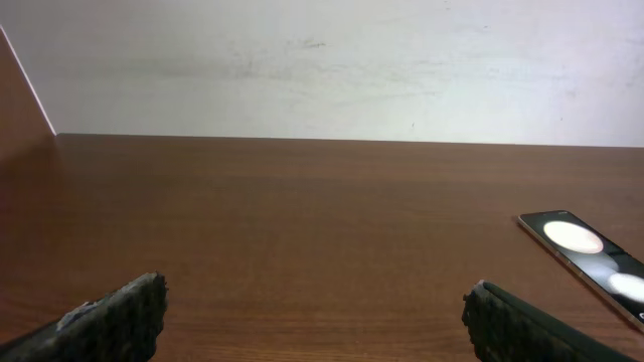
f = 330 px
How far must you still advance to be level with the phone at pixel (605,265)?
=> Estimated 18.7 centimeters.
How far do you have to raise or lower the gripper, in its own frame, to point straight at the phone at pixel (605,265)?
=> The gripper should go 14.9 centimeters down.
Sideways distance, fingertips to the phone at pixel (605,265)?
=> Should be 28.7 centimeters right.
